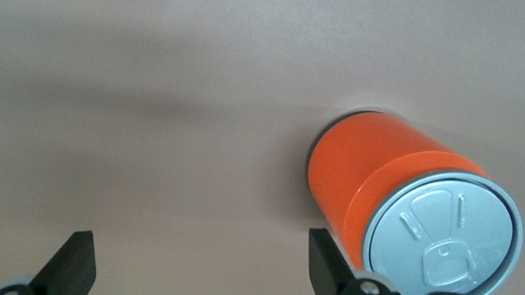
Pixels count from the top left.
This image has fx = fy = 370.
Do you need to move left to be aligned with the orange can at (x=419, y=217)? No.
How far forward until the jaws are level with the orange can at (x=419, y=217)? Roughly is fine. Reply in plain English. That'd be 0.19 m.
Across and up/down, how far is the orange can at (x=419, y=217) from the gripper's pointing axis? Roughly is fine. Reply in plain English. It's 0.21 m to the right and 0.08 m down in the gripper's frame.
